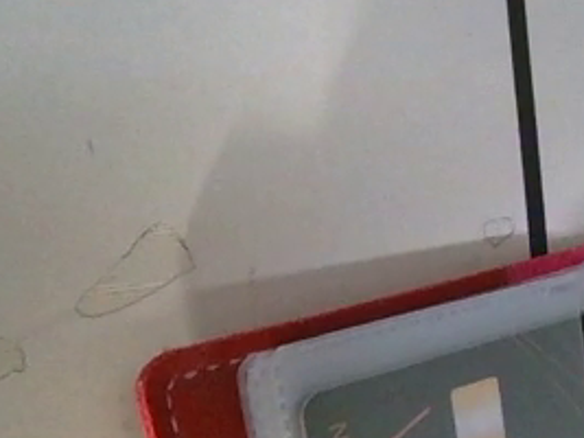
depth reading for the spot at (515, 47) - 5 inches.
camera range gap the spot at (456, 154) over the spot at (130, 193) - 1 inch.
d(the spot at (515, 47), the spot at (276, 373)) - 3 inches.
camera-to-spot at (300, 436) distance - 4 inches.
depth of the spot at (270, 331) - 4 inches.
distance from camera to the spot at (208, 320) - 4 inches.
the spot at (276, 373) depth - 4 inches.
